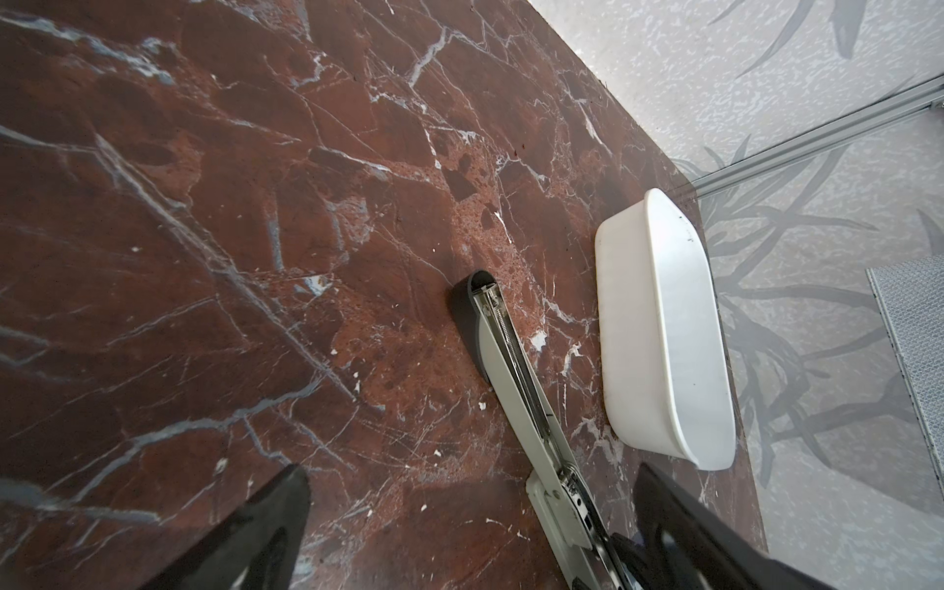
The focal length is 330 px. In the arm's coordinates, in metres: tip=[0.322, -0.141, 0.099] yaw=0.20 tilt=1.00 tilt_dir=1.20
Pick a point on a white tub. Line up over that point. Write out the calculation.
White tub: pixel (666, 390)
Spot straight below the gripper: (345, 456)
Gap right in the picture ≈ 0.222 m
Gap up in the picture ≈ 0.033 m
Picture right, in the arm's axes = (cos(yaw), sin(yaw)) = (cos(0.20), sin(0.20)) = (0.980, 0.199)
Picture up, in the arm's axes = (-sin(yaw), cos(yaw)) = (-0.199, 0.980)
Move = gap right × picture right + gap up × picture up = 0.222 × (0.980, 0.199) + 0.033 × (-0.199, 0.980) = (0.211, 0.077) m
New position = tip + move = (0.322, -0.141) + (0.211, 0.077) = (0.533, -0.064) m
Distance to move = √(0.211² + 0.077²) = 0.225 m
Already lined up (within 0.02 m)? 0.225 ≥ 0.02, so no
